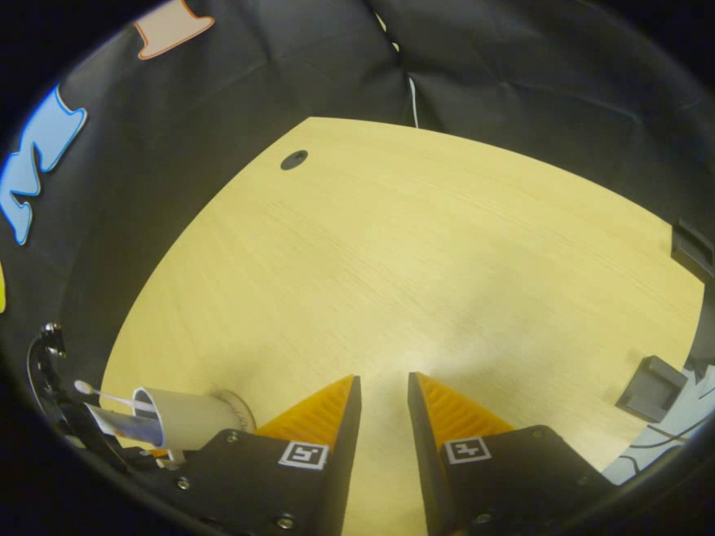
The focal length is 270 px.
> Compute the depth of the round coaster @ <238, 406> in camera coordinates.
About 240 mm
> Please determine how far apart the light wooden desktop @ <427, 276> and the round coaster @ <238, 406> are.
About 260 mm
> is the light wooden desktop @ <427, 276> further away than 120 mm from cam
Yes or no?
Yes
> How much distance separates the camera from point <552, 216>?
About 223 mm
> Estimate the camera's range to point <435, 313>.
About 221 mm
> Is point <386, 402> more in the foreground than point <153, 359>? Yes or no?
Yes
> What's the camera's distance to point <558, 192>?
About 233 mm
